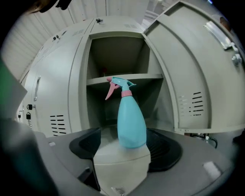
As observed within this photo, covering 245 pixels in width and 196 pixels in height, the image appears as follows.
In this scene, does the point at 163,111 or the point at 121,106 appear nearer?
the point at 121,106

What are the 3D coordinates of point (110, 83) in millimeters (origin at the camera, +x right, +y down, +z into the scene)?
(-34, -46, 162)

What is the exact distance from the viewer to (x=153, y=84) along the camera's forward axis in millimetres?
274

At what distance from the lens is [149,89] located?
12.54 inches

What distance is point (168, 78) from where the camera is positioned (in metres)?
0.14

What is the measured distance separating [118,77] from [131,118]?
133 mm

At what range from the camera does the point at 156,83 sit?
248 mm

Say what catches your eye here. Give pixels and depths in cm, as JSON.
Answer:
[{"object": "teal spray bottle", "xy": [131, 123], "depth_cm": 12.6}]

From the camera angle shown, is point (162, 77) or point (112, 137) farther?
point (162, 77)

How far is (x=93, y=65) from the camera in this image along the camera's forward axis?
0.930ft

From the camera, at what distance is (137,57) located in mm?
362

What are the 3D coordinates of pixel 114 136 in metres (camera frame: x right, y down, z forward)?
(-0.029, 0.134, 0.180)

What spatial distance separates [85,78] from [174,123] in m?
0.28

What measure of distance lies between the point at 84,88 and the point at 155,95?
300mm

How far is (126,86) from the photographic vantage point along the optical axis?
0.530ft

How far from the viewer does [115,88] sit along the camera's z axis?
15.8 centimetres

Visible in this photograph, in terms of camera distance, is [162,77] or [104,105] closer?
[162,77]

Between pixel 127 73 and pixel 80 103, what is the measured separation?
0.52m
